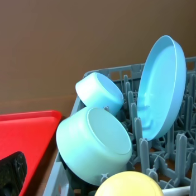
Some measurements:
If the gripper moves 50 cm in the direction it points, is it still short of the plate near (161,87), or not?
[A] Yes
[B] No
B
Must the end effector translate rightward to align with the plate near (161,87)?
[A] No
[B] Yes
B
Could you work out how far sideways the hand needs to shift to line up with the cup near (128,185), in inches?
Right by 0.5 in.
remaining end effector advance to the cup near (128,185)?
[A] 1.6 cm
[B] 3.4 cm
B
